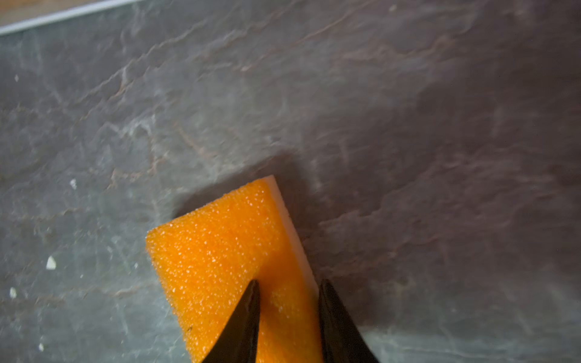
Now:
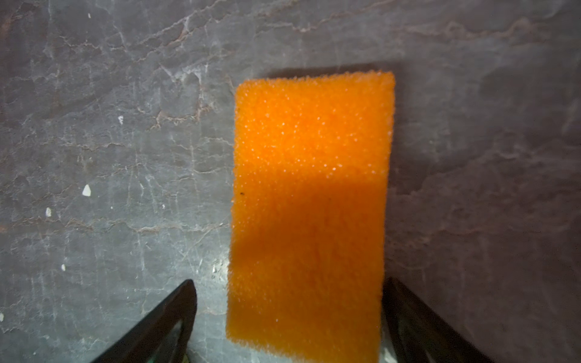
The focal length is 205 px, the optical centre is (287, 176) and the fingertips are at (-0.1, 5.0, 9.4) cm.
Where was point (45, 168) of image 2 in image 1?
[1, 247]
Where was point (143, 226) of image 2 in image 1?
[118, 289]
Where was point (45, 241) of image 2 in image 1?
[16, 323]
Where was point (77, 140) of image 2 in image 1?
[29, 212]
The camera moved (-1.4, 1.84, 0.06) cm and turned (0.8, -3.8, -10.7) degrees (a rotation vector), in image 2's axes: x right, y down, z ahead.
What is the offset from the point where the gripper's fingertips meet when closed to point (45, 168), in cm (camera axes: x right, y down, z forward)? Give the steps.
In image 1: (1, 247)
Lens distortion: small, but non-square pixels can throw off triangulation
Depth by eye ≈ 16.6 cm
Right of the camera = (x - centre x) * depth / focal length = (45 - 287) * 16.6 / 205 = -19.6 cm
Down from the camera = (y - centre y) * depth / focal length = (168 - 176) * 16.6 / 205 = -0.6 cm
Offset = (right, down, depth) - fingertips = (-19.6, -0.6, 16.6) - (-0.1, 5.0, 9.4) = (-19.5, -5.6, 7.2) cm
Between the fingers? no
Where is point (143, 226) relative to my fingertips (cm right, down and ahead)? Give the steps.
In image 1: (118, 289)
Lens distortion: small, but non-square pixels can throw off triangulation
Depth by eye ≈ 13.8 cm
Right of the camera ≈ -9.7 cm
Down from the camera ≈ 3.2 cm
Offset = (right, down, depth) - fingertips = (-9.7, 3.2, 13.8) - (-0.1, 5.0, 9.4) = (-9.6, -1.8, 4.4) cm
Between the fingers? no
